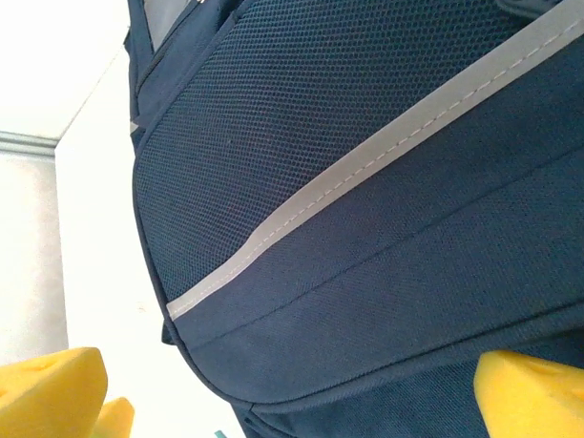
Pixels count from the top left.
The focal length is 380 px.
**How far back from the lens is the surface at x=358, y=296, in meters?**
Its depth is about 0.119 meters.

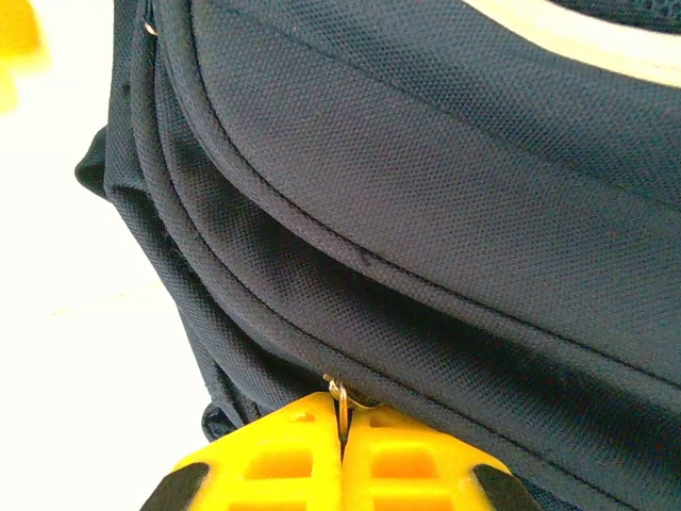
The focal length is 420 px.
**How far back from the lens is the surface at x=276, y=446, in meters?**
Its depth is about 0.071 meters.

